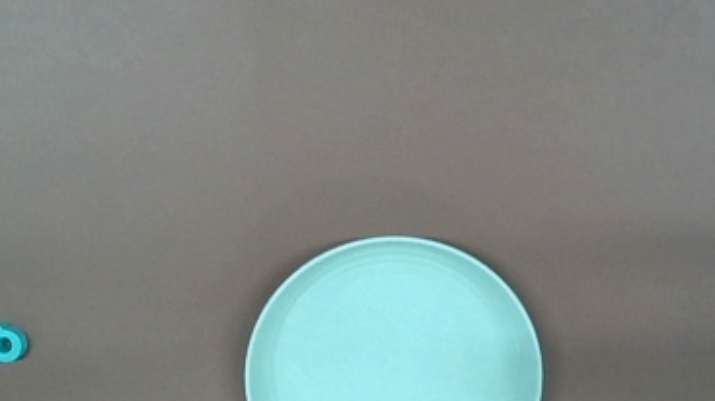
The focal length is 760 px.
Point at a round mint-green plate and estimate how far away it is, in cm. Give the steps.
Position in the image: (396, 353)
Endpoints: (246, 376), (540, 376)
Apparent size = 540 - 246 = 294 px
Real size ~ 19.7 cm
Distance from the camera = focal length * real size / apparent size = 760 * 19.7 / 294 = 50.9 cm
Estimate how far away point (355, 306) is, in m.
0.512
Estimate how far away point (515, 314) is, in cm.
50.0
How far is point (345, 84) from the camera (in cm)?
48.5
